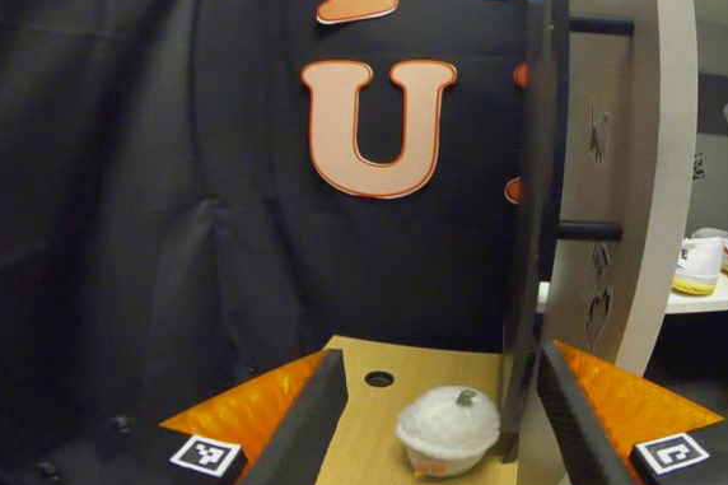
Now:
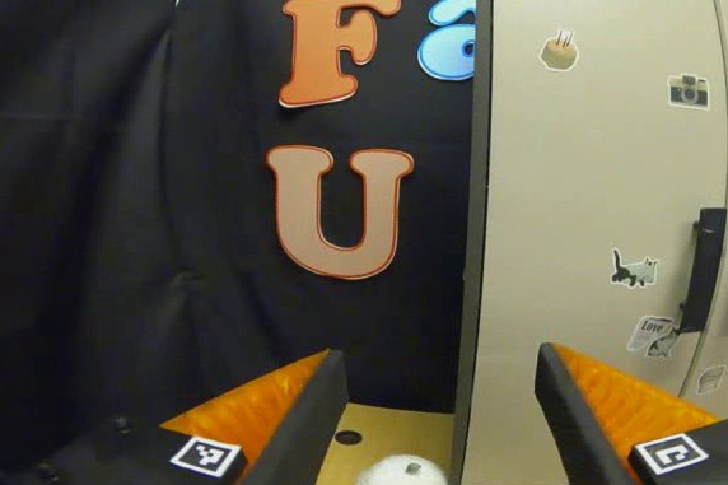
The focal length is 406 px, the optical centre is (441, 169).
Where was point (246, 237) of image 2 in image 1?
[276, 159]
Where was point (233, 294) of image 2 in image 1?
[260, 227]
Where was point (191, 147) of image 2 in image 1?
[220, 68]
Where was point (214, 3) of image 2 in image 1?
out of view
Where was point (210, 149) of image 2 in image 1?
[241, 71]
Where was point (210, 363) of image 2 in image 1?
[232, 305]
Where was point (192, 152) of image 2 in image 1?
[222, 73]
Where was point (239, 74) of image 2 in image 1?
out of view
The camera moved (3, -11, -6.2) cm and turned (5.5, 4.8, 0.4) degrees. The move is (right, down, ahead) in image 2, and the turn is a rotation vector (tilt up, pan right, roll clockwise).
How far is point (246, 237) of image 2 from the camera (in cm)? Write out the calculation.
In image 1: (276, 159)
Lens distortion: too large to triangulate
Depth by eye ≈ 86.5 cm
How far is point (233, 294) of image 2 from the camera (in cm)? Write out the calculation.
In image 1: (260, 227)
Lens distortion: too large to triangulate
Depth by eye ≈ 82.3 cm
